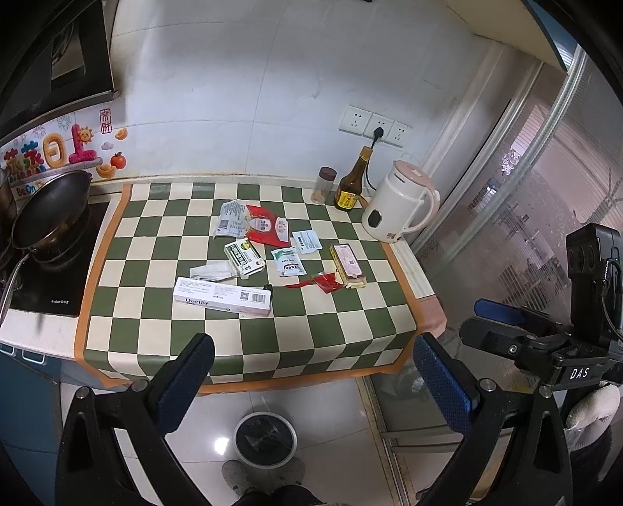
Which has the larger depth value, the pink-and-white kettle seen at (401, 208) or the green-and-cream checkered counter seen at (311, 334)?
pink-and-white kettle
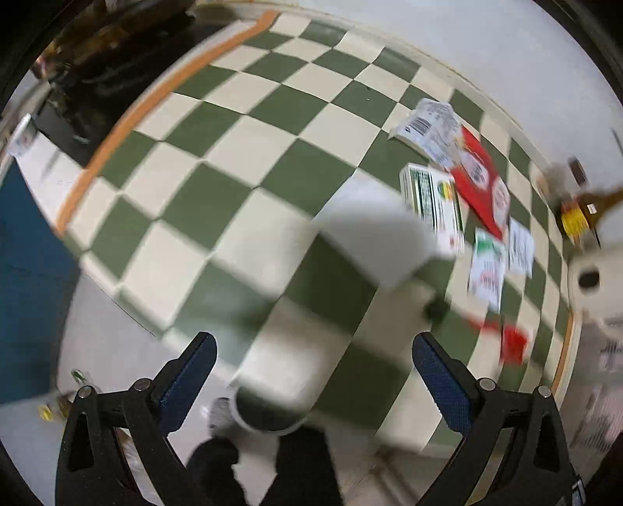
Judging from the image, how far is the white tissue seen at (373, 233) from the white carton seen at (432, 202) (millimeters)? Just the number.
91
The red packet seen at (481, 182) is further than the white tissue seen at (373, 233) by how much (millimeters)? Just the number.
46
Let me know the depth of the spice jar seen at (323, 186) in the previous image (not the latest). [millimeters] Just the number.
749
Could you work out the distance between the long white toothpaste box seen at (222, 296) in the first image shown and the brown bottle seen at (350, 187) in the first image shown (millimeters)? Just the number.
523
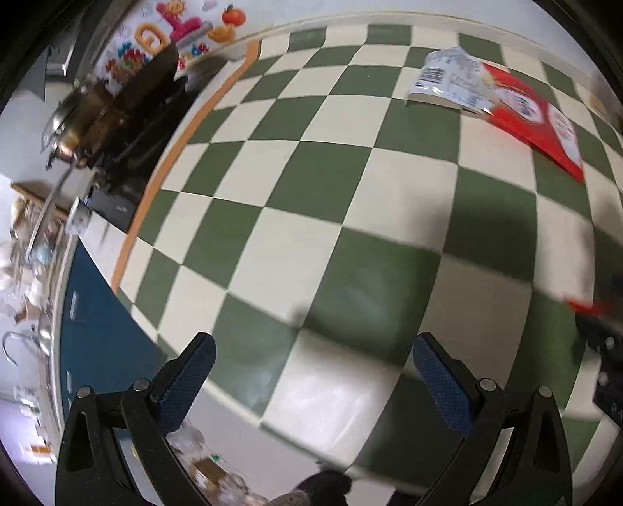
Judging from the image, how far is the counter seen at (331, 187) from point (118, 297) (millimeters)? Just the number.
328
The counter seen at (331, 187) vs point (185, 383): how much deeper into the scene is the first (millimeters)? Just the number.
110
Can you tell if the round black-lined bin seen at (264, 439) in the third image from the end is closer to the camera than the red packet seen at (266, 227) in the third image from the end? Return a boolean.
false
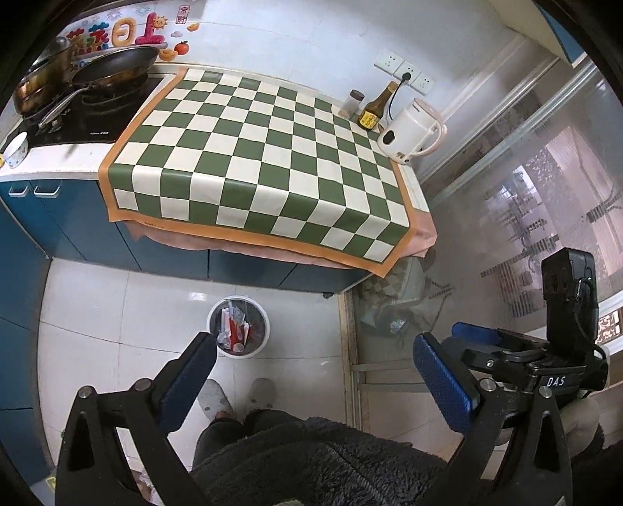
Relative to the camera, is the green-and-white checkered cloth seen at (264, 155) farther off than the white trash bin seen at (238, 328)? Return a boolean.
false
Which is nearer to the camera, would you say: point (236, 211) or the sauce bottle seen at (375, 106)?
point (236, 211)
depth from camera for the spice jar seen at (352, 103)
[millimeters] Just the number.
741
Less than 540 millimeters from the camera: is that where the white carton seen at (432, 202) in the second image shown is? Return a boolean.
true
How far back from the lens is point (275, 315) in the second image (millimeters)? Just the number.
198
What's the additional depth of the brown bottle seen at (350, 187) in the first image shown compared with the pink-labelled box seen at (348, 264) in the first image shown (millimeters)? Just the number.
103
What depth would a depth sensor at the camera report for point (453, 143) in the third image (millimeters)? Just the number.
158
